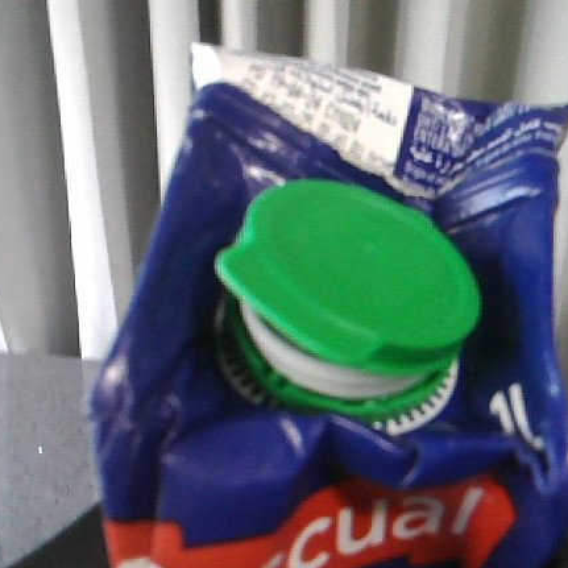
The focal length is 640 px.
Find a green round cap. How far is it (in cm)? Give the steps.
Location: (345, 269)
Edges: (249, 209), (460, 343)
Apparent size = sqrt((460 - 249)^2 + (343 - 209)^2) = 250 px
True size ≈ 2.7 cm
Distance from the camera = focal length * true size / apparent size = 640 * 2.7 / 250 = 6.9 cm
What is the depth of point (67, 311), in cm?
65.7
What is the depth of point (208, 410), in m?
0.07
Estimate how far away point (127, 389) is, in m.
0.06
